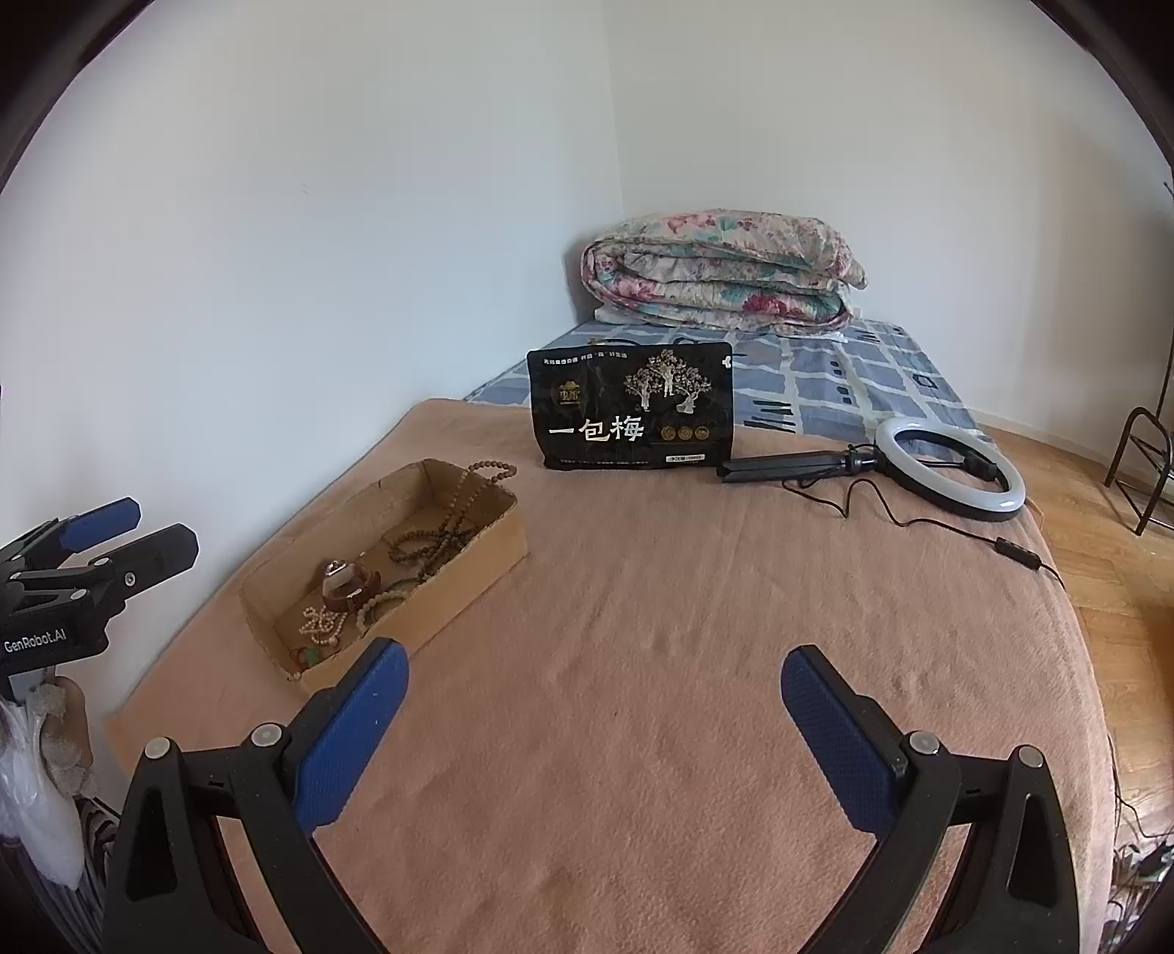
(1) Before I go further, how long is the black snack bag?
Solution: 231 mm
(2) For my depth test, please say which of the pinkish-brown blanket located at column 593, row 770 and the black snack bag is the farther object.
Solution: the black snack bag
(3) What's the distance from my viewpoint to the shallow cardboard box?
Solution: 491 mm
